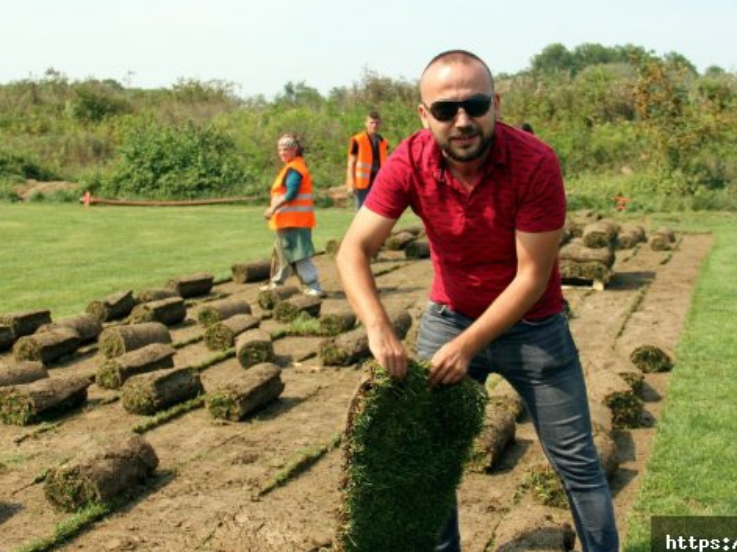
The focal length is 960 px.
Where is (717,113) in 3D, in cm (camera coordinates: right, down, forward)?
(1126, -525, 3045)

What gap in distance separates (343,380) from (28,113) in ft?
130

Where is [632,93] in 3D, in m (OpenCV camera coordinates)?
(8.94, -6.19, 32.03)

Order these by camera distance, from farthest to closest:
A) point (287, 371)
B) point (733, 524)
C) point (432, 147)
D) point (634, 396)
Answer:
point (287, 371) → point (634, 396) → point (733, 524) → point (432, 147)

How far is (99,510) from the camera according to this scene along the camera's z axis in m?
5.87

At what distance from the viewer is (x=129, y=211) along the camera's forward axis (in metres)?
27.5

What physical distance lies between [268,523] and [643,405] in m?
4.08

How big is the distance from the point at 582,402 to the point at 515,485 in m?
2.11

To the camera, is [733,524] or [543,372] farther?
[733,524]

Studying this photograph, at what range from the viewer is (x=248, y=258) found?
17.4 m

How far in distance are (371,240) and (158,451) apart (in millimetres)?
3604

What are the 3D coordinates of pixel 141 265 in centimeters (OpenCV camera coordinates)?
(-383, -19, 1643)

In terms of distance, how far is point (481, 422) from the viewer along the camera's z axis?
4223 mm

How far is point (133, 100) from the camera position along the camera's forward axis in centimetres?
4685

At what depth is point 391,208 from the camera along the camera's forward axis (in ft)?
13.7

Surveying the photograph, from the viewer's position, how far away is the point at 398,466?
13.1ft

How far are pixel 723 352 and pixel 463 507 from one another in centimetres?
479

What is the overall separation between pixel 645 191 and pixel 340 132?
13.0 meters

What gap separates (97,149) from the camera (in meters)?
39.5

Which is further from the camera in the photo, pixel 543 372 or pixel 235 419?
pixel 235 419

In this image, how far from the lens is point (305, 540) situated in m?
4.76

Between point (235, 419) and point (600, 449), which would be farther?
point (235, 419)

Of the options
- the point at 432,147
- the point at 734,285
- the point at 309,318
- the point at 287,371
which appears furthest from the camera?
the point at 734,285
